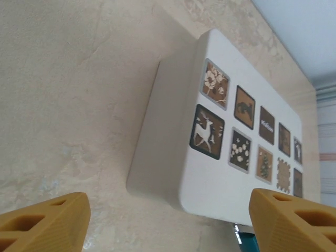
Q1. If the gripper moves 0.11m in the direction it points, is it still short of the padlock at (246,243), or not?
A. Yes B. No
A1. B

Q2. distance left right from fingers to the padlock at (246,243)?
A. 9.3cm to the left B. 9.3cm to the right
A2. B

